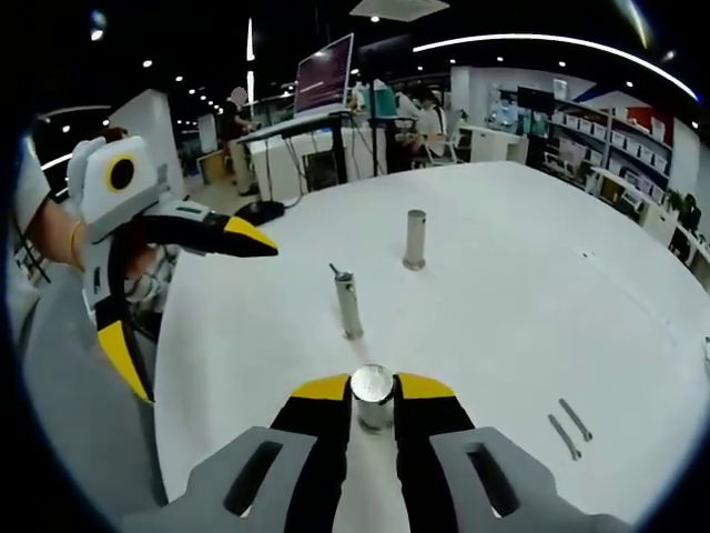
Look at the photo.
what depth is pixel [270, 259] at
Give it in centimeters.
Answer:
30.2
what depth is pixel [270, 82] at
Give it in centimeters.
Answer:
361.6
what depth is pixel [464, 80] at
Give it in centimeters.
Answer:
390.6
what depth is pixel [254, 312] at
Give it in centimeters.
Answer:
22.4
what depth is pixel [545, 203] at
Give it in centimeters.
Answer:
42.7
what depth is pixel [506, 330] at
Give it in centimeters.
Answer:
18.4
